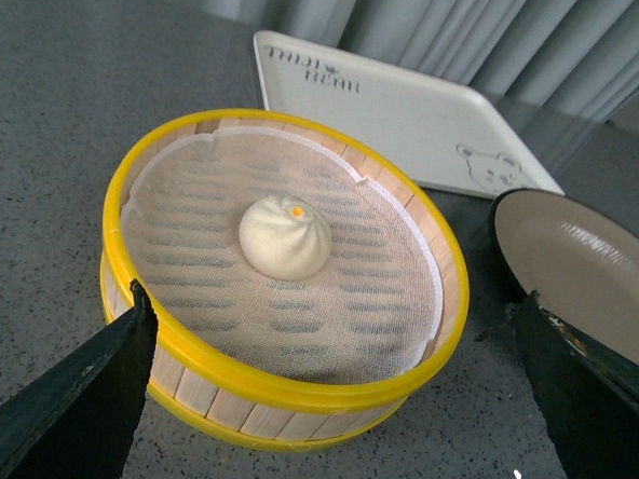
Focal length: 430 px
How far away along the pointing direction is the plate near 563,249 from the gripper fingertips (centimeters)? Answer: About 26.8 cm
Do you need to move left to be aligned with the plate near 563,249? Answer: Nope
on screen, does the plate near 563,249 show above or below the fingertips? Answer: Above
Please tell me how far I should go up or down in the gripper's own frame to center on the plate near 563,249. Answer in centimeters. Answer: 15.6 cm down
